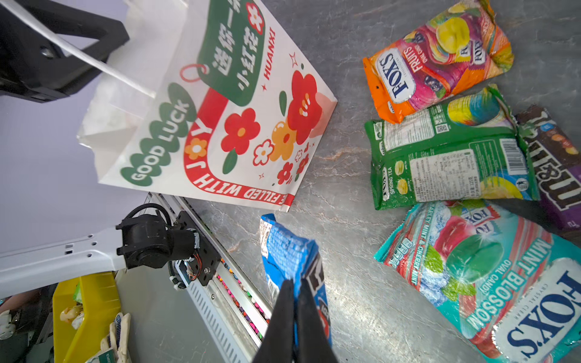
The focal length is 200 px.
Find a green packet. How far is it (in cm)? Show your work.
Position in the image: (454, 153)
Opposite edges: (445, 101), (456, 199)
Apparent span = √((456 - 445)² + (199 - 101)²) = 99 px
True span ≈ 11.8 cm
Distance = focal length × true span / apparent span = 200 × 11.8 / 99 = 23.8 cm
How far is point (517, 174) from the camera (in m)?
0.195
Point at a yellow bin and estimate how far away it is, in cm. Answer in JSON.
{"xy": [77, 344], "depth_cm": 54.8}
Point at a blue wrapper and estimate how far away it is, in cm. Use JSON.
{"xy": [291, 257], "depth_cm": 8.8}
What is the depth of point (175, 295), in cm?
49.2
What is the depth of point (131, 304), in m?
0.588
